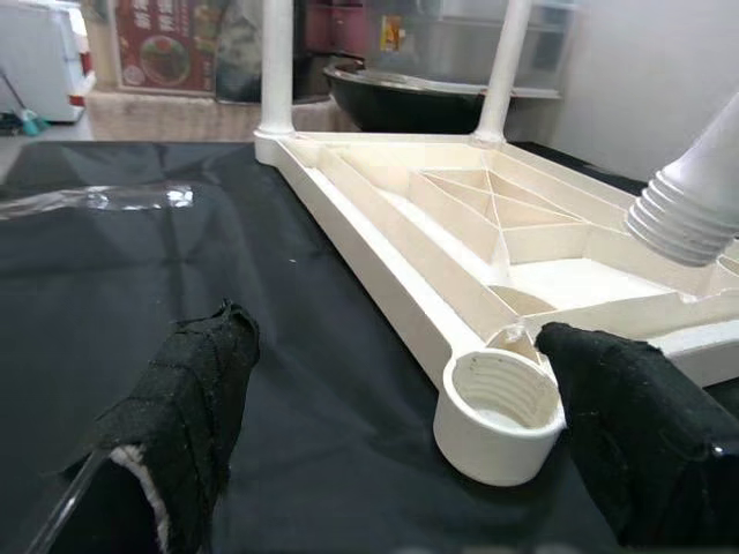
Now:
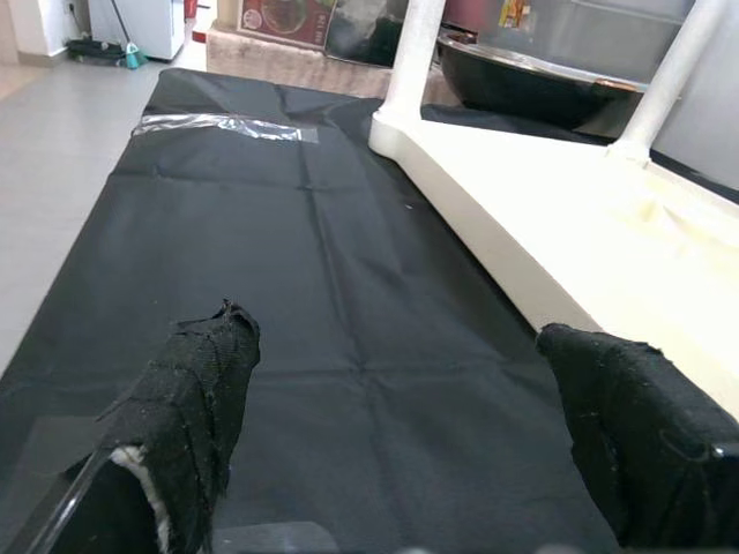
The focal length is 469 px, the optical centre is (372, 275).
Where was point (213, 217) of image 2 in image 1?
[51, 319]
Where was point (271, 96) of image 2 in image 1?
[150, 156]
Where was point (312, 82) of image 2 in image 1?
[209, 130]
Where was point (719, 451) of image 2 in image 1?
on the gripper
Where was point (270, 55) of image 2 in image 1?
[159, 110]
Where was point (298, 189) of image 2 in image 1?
[162, 265]
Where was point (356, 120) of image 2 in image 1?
[240, 167]
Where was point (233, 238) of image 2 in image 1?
[73, 341]
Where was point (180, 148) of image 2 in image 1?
[25, 238]
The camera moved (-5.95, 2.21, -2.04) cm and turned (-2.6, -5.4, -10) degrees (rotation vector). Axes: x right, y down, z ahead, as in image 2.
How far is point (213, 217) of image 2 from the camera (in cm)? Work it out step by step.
Match in image 1: (51, 319)
Lens distortion: small
Without the rotation = (51, 319) rotated by (2.6, 5.4, 10) degrees = (111, 246)
Shift in x = 111 − 213 = -102 px
Pixels from centre = 111 − 372 = -261 px
Depth = (focal length × move right − pixels from centre × move ahead) / shift = (469 × (-5.95) − (-261) × (-2.04)) / (-102) = (-2790.55 − 532.44) / (-102) = -3322.99 / (-102) = 32.6 cm
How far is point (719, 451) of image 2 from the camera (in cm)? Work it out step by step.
Match in image 1: it moves with the camera, so can't triangulate
Depth ≈ 6.0 cm
